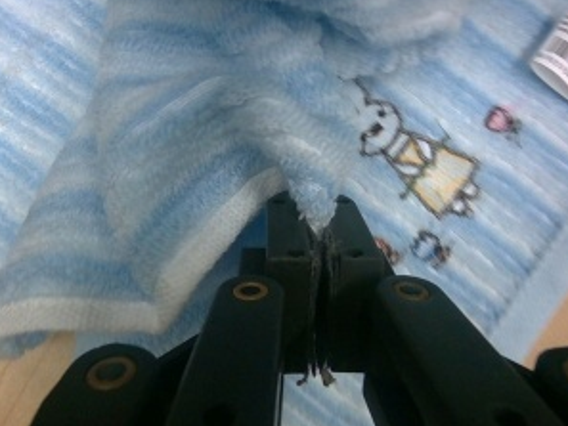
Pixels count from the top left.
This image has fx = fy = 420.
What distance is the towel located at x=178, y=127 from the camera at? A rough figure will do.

12 cm

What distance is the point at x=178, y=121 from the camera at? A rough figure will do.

12 cm

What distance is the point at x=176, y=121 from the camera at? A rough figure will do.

12 cm

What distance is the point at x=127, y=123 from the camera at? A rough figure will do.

12 cm

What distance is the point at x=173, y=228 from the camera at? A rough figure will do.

11 cm

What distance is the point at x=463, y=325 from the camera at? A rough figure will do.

7 cm

